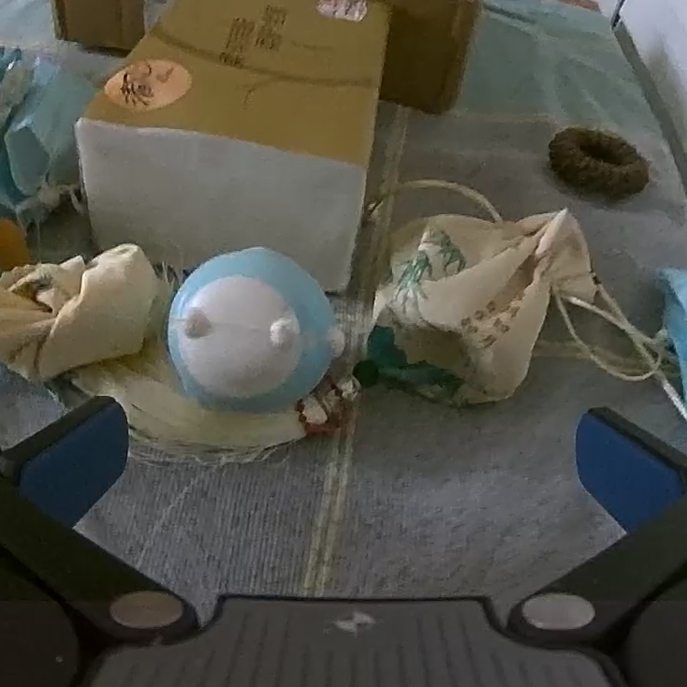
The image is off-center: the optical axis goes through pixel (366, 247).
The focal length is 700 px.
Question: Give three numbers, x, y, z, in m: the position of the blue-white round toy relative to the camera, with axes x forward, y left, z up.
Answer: [0.173, 0.026, -0.021]

